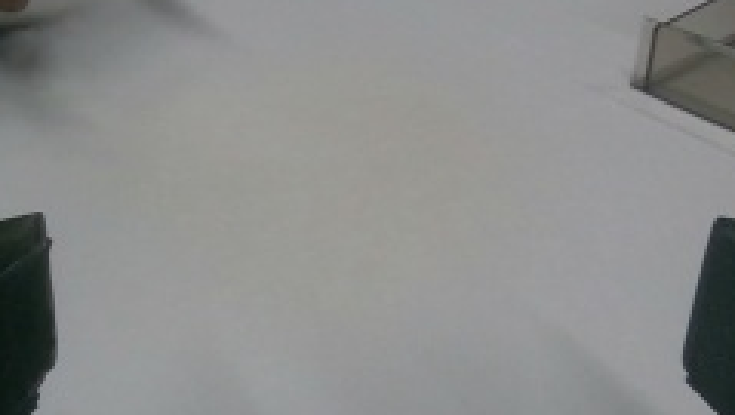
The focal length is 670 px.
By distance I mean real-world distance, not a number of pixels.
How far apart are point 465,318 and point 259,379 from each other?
6.1 cm

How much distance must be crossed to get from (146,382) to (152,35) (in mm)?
243

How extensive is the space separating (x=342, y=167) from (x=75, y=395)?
126 mm

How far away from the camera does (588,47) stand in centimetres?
32.0

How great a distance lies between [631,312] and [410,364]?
65 mm

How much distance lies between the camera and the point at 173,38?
1.190ft

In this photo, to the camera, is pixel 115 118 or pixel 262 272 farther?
pixel 115 118

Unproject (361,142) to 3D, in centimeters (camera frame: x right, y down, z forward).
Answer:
(-0.3, -2.6, 27.0)

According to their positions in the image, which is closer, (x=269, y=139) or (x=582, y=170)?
(x=582, y=170)

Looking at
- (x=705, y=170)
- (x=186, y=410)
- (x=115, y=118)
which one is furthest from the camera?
(x=115, y=118)

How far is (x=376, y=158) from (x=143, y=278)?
9.9cm

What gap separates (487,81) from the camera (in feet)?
0.989

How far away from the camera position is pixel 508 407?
17.4cm

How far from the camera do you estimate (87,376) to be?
0.609ft

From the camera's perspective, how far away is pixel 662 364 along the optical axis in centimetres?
18.2

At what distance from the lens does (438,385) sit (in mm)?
179

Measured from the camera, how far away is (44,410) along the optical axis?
177mm

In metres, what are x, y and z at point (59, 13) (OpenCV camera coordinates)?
(-0.196, -0.123, 0.406)

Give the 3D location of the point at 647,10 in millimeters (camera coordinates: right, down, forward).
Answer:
(138, -98, 347)

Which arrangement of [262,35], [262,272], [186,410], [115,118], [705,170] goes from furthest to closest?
[262,35] > [115,118] > [705,170] > [262,272] > [186,410]

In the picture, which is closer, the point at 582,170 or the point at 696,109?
the point at 582,170

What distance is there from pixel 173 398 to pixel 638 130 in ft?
0.644

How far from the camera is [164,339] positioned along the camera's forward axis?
19.5cm
